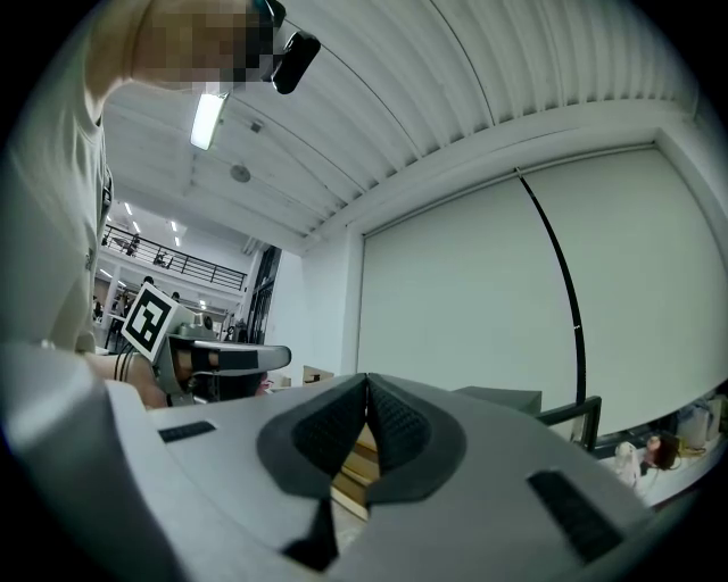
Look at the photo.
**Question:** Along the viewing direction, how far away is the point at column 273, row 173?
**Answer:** 158.4 centimeters

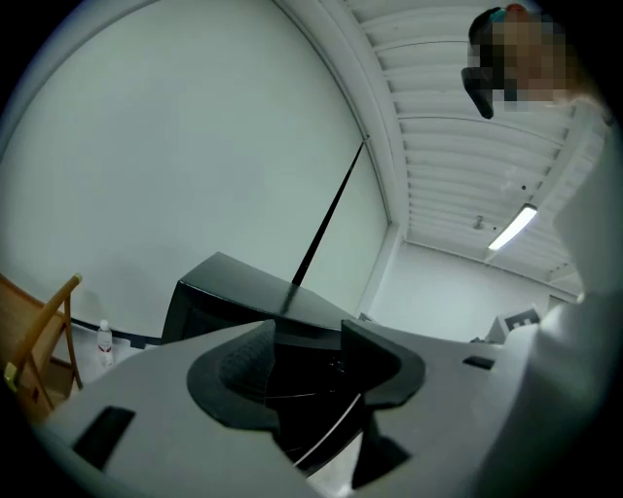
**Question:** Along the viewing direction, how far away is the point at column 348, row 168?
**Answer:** 120.3 centimeters

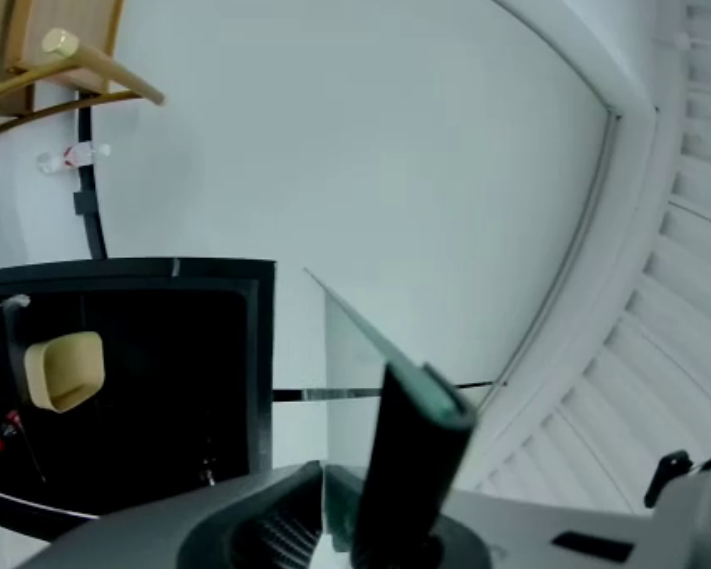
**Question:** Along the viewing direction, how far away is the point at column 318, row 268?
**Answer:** 87.7 centimeters

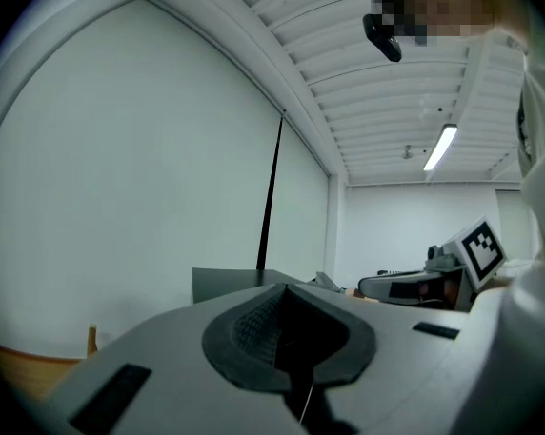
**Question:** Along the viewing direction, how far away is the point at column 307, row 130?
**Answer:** 169.8 centimeters

